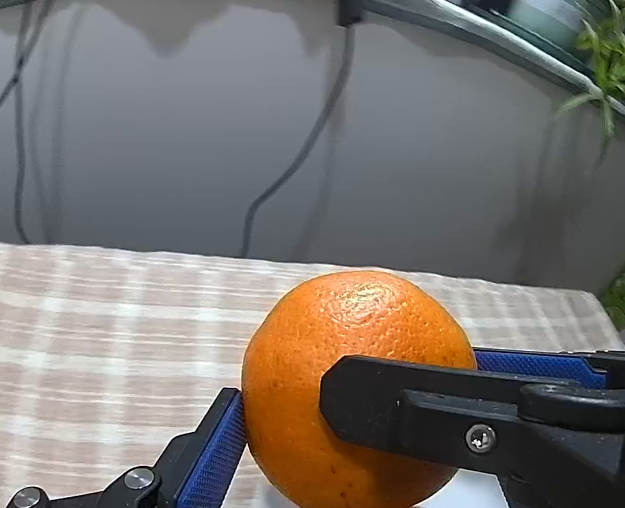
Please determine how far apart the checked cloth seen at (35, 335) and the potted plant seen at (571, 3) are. Just about 22.5 inches.
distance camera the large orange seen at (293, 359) It's about 3.7 inches away.
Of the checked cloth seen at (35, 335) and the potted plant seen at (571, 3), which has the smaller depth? The checked cloth is nearer.
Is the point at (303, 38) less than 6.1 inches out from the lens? No
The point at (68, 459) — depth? Approximately 6.0 inches.
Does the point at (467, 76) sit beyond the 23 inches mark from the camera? No
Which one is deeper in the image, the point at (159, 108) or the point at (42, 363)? The point at (159, 108), by depth.
